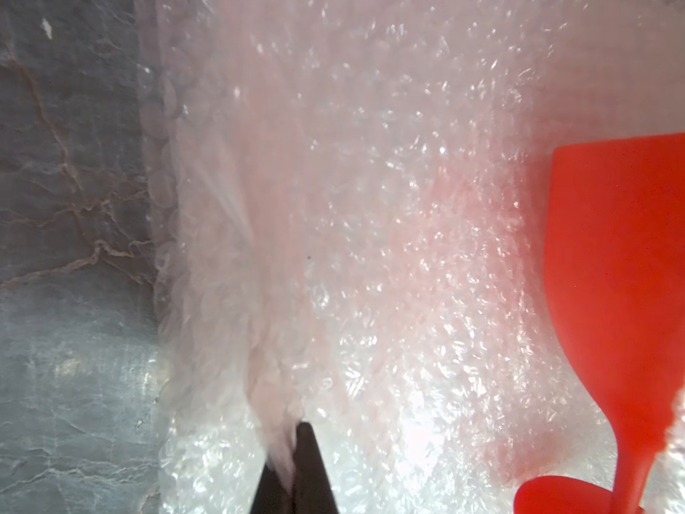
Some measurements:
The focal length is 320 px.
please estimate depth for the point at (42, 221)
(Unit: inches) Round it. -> 4
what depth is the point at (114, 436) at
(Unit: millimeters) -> 125
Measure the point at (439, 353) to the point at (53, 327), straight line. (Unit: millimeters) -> 157
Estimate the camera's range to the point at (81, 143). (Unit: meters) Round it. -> 0.11
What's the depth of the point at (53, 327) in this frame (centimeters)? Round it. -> 11
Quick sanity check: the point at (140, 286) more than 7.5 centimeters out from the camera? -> yes
